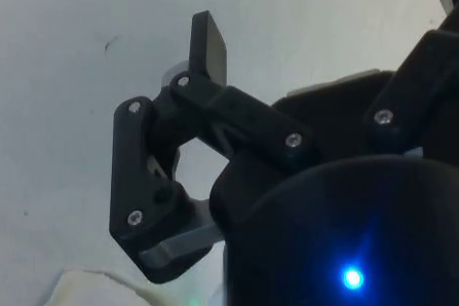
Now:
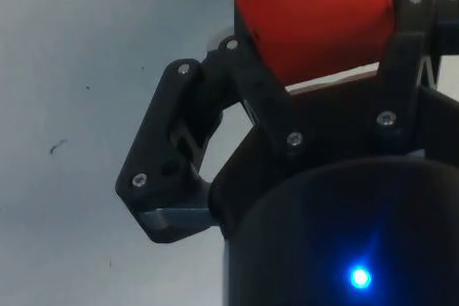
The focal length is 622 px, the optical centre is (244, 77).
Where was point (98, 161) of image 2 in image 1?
[144, 60]
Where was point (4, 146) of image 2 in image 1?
[67, 40]
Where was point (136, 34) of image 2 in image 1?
out of view
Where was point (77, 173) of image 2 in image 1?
[126, 70]
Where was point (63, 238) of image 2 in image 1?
[109, 134]
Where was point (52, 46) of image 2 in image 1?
out of view
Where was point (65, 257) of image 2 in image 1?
[109, 153]
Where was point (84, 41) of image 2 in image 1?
out of view
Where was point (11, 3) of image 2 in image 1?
out of view
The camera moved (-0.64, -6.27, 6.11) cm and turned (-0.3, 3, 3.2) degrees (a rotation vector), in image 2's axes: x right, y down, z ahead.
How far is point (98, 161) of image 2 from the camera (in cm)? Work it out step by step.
In image 1: (144, 60)
Lens distortion: small
With the camera's turn undone = (144, 60) rotated by (0.3, -3, -3.2) degrees = (109, 63)
Shift in y = 63 - 161 = -98 px
Pixels from centre = 63 - 77 = -14 px
Depth = (focal length * move down - pixels from centre * move ahead) / shift = (622 * (-6.27) - (-14) * 6.11) / (-98) = (-3899.94 - (-85.54)) / (-98) = -3814.4 / (-98) = 38.9 cm
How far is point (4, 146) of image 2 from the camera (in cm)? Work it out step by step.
In image 1: (67, 40)
Lens distortion: small
With the camera's turn undone = (67, 40) rotated by (0.3, -3, -3.2) degrees = (29, 47)
Shift in y = 47 - 146 = -99 px
Pixels from centre = 47 - 77 = -30 px
Depth = (focal length * move down - pixels from centre * move ahead) / shift = (622 * (-6.27) - (-30) * 6.11) / (-99) = (-3899.94 - (-183.3)) / (-99) = -3716.64 / (-99) = 37.5 cm
